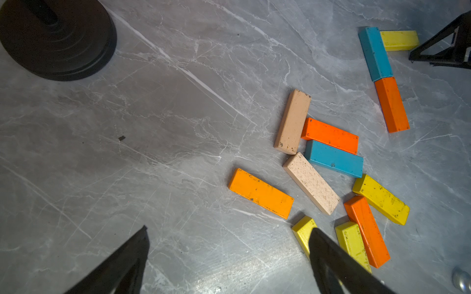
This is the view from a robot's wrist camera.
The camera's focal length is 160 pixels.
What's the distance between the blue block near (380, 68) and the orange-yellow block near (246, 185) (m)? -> Between the blue block near (380, 68) and the orange-yellow block near (246, 185), the distance is 0.303 meters.
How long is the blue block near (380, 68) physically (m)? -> The longest side of the blue block near (380, 68) is approximately 0.090 meters.
